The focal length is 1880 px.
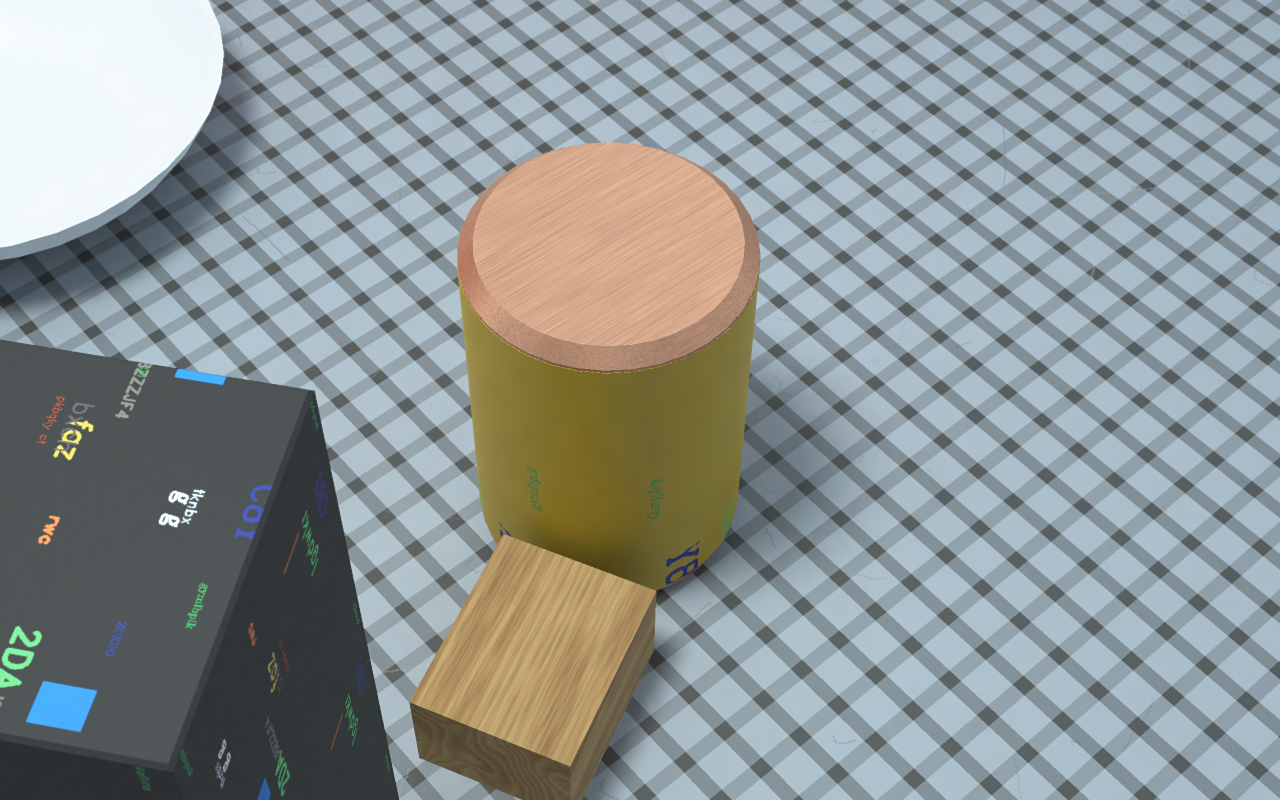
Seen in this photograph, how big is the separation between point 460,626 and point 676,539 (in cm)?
6.3

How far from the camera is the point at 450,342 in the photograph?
1.895 feet

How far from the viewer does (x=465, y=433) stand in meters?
0.557

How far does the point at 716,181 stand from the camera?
0.469 meters

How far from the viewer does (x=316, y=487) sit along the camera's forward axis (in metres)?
0.319

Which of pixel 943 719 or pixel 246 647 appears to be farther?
pixel 943 719

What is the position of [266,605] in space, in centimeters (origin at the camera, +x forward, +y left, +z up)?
(30.1, 6.0, -3.3)

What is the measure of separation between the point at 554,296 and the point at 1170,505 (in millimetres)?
207

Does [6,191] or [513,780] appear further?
[6,191]

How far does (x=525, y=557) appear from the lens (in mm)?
495

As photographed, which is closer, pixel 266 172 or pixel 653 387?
pixel 653 387

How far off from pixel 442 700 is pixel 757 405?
5.78 inches

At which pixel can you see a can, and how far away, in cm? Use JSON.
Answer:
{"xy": [610, 356], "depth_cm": 43.7}

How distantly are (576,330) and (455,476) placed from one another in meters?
0.121

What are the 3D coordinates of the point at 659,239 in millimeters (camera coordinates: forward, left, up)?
(457, -5, 39)

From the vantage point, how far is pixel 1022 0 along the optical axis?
0.675 m

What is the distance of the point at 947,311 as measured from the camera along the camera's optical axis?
0.587 m

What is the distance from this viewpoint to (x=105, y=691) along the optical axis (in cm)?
27.4
